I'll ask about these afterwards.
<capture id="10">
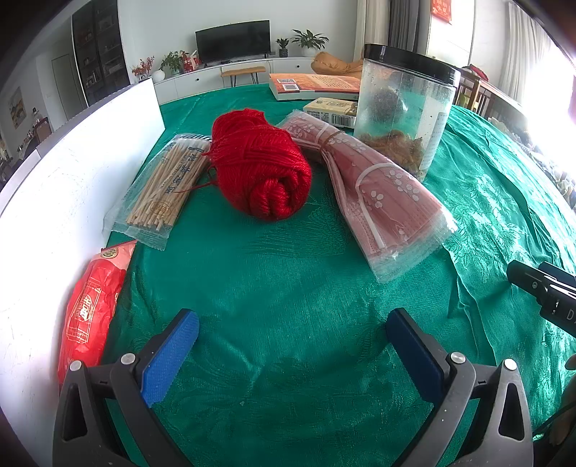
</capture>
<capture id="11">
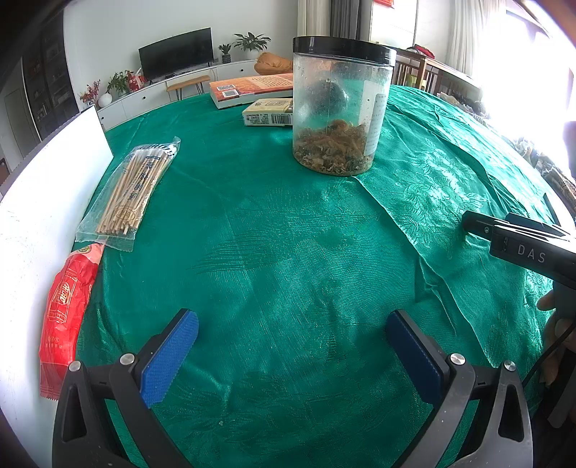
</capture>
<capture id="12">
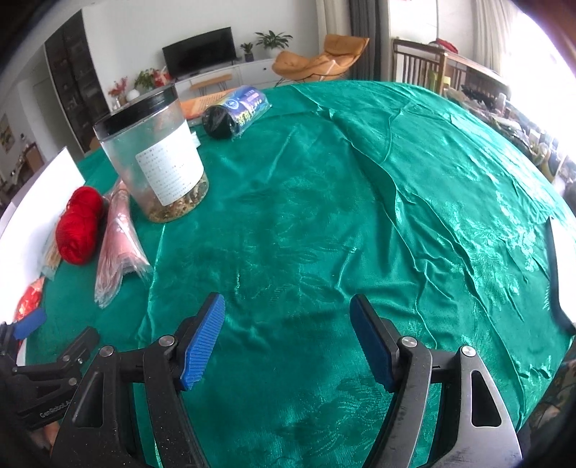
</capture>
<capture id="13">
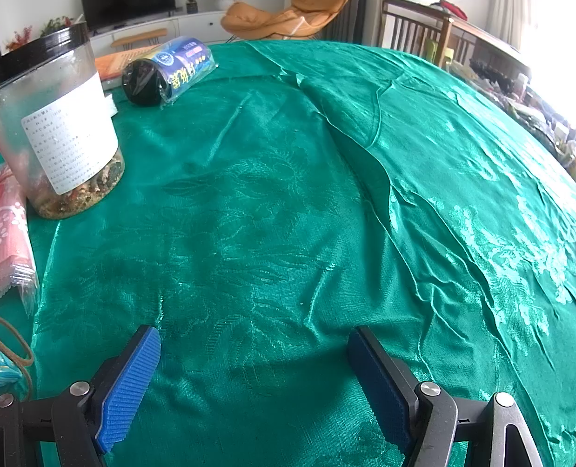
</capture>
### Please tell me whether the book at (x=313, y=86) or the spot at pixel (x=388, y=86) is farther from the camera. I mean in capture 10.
The book at (x=313, y=86) is more distant.

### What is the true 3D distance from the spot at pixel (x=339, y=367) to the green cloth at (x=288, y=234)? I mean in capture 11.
Around 0.088 metres, point to point.

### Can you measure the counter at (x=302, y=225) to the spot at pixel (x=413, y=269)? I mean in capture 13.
roughly 0.066 metres

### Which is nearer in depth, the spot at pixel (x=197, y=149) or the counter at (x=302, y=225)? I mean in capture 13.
The counter at (x=302, y=225) is nearer.

